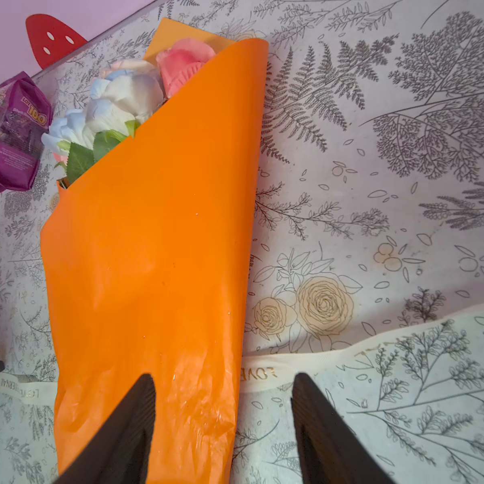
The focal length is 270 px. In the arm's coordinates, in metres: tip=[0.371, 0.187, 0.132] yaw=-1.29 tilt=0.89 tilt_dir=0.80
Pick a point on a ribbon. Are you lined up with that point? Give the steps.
Ribbon: at (301, 360)
Going straight down, the gripper lands at: (307, 352)
Offset right in the image ≈ -0.005 m
Offset up in the image ≈ -0.006 m
Image right, in the arm's axes = (cos(yaw), sin(yaw)) = (cos(-1.29), sin(-1.29)) = (0.277, -0.961)
Image up, in the arm's axes = (-sin(yaw), cos(yaw)) = (0.961, 0.277)
Move = offset right × image right + offset up × image up = -0.005 × (0.277, -0.961) + (-0.006) × (0.961, 0.277) = (-0.007, 0.003) m
New position = tip + move = (0.371, 0.187) + (-0.007, 0.003) = (0.364, 0.190) m
Length of the move = √((-0.007)² + 0.003²) = 0.008 m
Lined up (within 0.02 m)? 0.008 < 0.02, so yes
